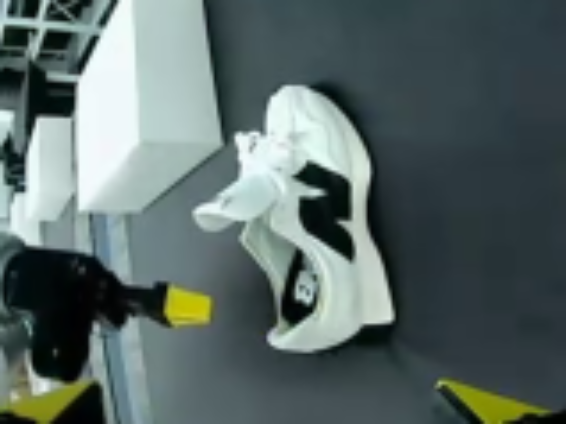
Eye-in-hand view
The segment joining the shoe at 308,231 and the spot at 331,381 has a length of twenty centimetres.
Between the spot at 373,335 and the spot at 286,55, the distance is thirty-seven centimetres.
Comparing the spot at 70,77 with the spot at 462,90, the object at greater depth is the spot at 70,77.
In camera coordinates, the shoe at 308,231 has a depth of forty-two centimetres.
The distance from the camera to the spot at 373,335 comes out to forty-six centimetres.
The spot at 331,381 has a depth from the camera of fifty-one centimetres.
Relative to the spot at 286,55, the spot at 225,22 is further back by twelve centimetres.
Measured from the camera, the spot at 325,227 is forty-three centimetres away.
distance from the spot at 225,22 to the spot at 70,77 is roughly three hundred fifty-one centimetres
